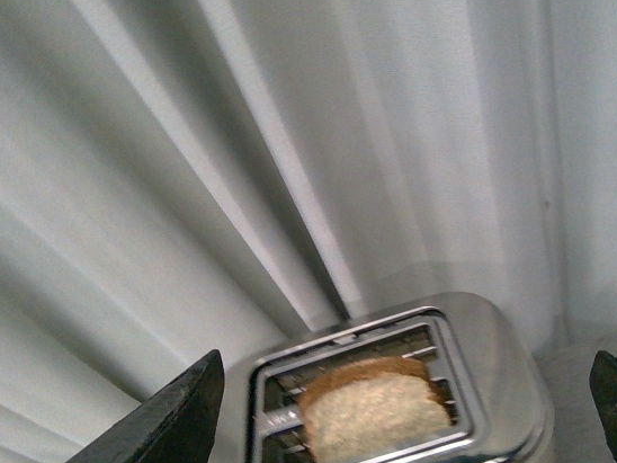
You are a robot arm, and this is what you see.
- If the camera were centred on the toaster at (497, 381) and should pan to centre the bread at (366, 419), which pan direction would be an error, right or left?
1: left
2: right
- 2
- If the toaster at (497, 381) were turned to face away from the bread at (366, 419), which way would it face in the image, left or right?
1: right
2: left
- 1
